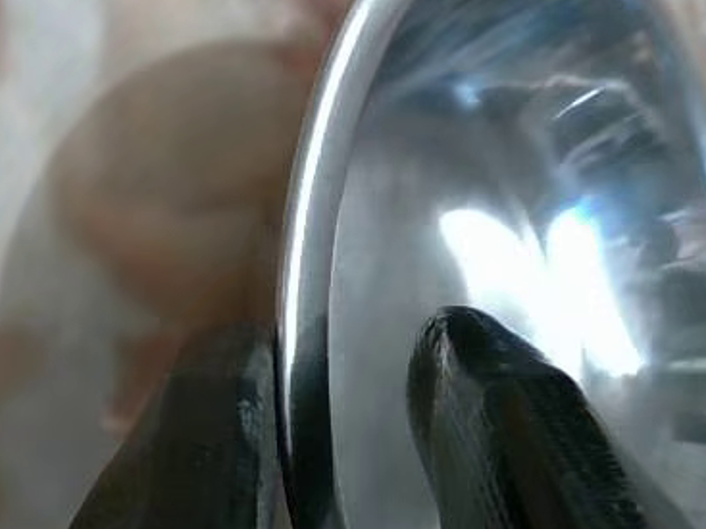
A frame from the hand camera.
(1) Is the separation between the spot at (479, 160) and the camera under 110 millimetres? (yes/no)
Solution: No
(2) Would you say the spot at (154, 149) is behind the spot at (683, 100), depth-wise, from the camera's view? (yes/no)
Solution: No
(3) Tell me which of the spot at (512, 177) and the spot at (72, 104) sits nearer to the lens.
Solution: The spot at (72, 104)
(4) Determine whether the spot at (456, 337) is located at a distance greater than 200 millimetres from the camera. (yes/no)
Solution: No
(5) Q: distance between the spot at (512, 177) and the spot at (154, 149)? Spell it out.
Solution: Ninety-six millimetres
(6) I need the actual distance from the spot at (424, 191) to the spot at (72, 104), not the on-screen one. Spell it out.
Solution: Eighty-three millimetres
(7) how far away is the spot at (424, 191) from the camera in this shot
Spell it out.
Solution: One hundred seventy-six millimetres
